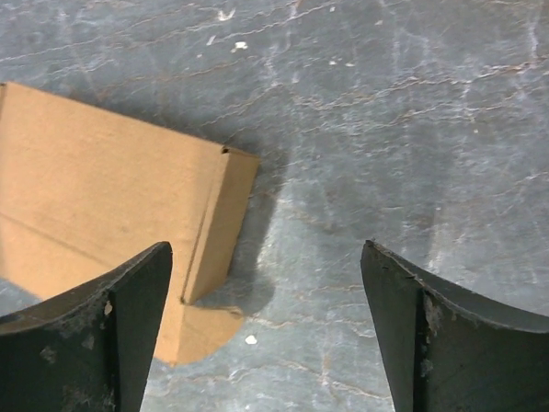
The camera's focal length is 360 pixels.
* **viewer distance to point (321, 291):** 9.3 inches
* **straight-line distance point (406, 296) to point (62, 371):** 3.4 inches
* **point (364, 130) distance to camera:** 8.7 inches
